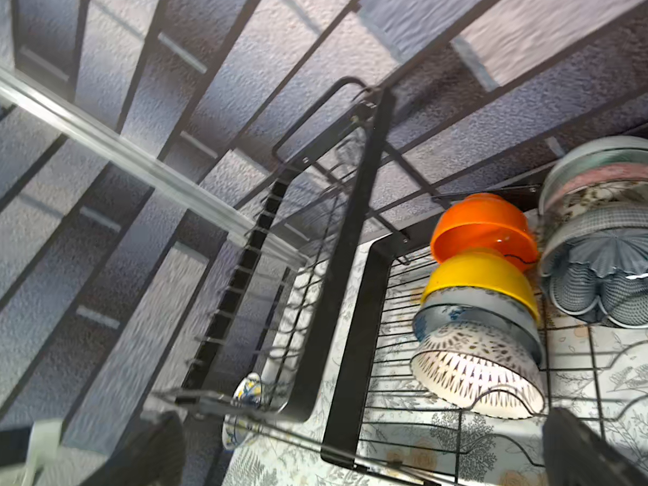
(1) How far does the hand need to go straight ahead to be even with the yellow bowl at (x=479, y=268) (cm)? Roughly is fine.
Solution: Around 22 centimetres.
(2) Which way is the yellow bowl at (x=479, y=268), left or right of the gripper jaws?
Solution: Right.
(3) How far must the end effector move forward until its tips are level with the orange bowl at (x=483, y=221) (cm)? Roughly is fine.
Solution: Around 26 centimetres.
